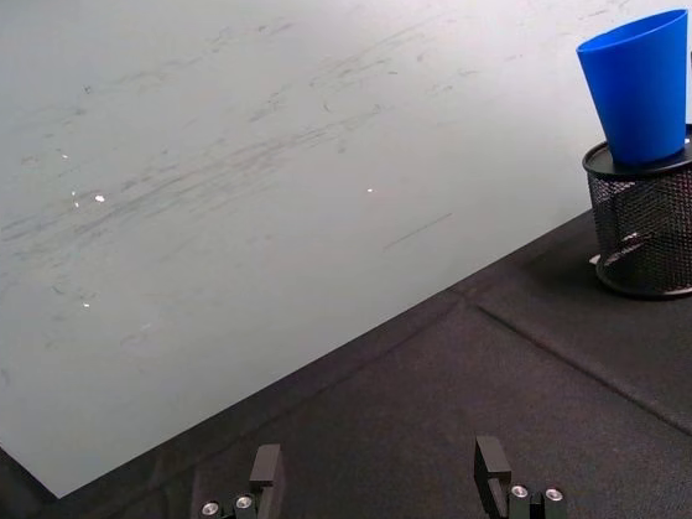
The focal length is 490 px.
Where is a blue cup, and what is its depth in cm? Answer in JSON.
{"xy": [634, 65], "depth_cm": 29.3}
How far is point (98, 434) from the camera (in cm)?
69.9
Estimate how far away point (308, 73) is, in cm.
63.1
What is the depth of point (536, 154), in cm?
77.1
